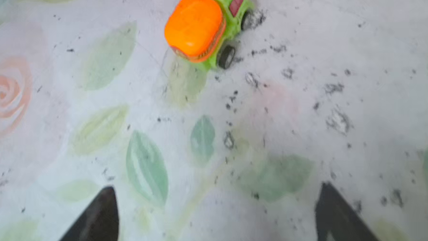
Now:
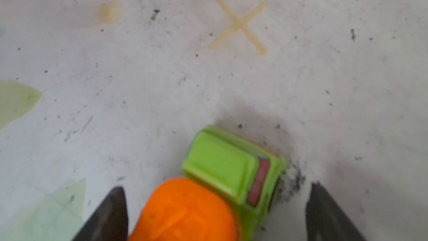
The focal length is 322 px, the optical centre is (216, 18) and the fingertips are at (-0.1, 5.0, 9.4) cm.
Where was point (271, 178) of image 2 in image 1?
[244, 6]
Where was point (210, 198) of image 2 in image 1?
out of view
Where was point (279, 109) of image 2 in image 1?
out of view
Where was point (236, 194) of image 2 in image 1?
[223, 1]
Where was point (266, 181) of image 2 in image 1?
[241, 6]
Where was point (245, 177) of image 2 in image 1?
out of view
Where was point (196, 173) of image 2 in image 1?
out of view
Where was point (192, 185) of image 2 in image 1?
out of view
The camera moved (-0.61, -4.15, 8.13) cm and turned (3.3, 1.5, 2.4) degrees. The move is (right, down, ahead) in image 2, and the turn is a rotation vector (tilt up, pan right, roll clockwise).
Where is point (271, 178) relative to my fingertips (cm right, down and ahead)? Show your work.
Same point in image 1: (244, 6)
Lens distortion: small
Without the rotation = (244, 6) rotated by (-3.3, -1.5, -2.4) degrees = (235, 24)
Shift in y = 24 - 178 = -154 px
Pixels from centre = 24 - 18 = 6 px
Depth = (focal length × move down - pixels from centre × move ahead) / shift = (322 × (-4.15) - 6 × 8.13) / (-154) = (-1336.3 - 48.78) / (-154) = -1385.08 / (-154) = 9.0 cm
Right of the camera ≈ 1.5 cm
Down from the camera ≈ 4.2 cm
From the fingertips = (right, down, depth) - fingertips = (1.5, 4.2, 9.0) - (-0.1, 5.0, 9.4) = (1.6, -0.8, -0.4) cm
Between the fingers? yes
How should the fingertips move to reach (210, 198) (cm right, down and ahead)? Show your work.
Same point in image 1: out of view, so can't triangulate
Depth by eye ≈ 8.1 cm
Right of the camera ≈ -0.2 cm
Down from the camera ≈ 4.2 cm
From the fingertips = (right, down, depth) - fingertips = (-0.2, 4.2, 8.1) - (-0.1, 5.0, 9.4) = (-0.1, -0.8, -1.3) cm
Between the fingers? maybe
